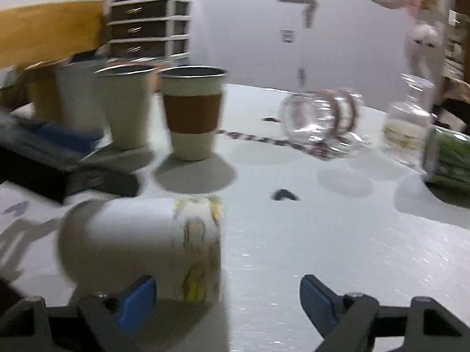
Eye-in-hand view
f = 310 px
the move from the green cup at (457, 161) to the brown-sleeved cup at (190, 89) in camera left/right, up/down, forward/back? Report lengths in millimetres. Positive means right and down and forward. [-319, -69, 10]
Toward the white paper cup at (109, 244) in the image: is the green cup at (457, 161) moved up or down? down
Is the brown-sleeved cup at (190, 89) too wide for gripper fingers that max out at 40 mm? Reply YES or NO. YES
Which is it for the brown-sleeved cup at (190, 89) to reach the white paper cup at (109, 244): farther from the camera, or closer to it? closer
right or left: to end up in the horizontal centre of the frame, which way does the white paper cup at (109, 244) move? right
